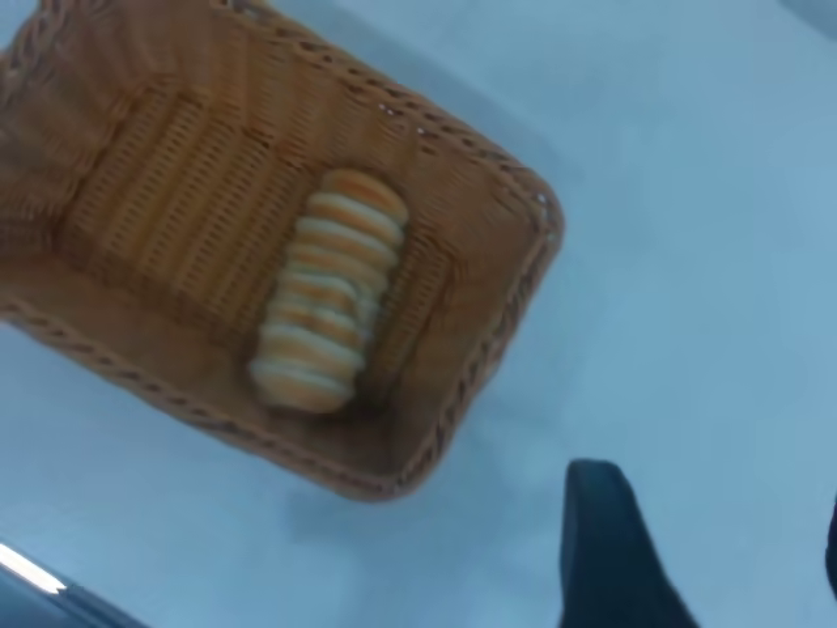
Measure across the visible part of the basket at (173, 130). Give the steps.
Real size ≈ 20.7 cm
Edge pixels: (143, 398), (340, 50)
Size in the image = sqrt((340 - 143)^2 + (398 - 50)^2) = 400 px
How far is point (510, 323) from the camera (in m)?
0.413
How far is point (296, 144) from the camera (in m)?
0.485
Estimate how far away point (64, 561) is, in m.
0.466
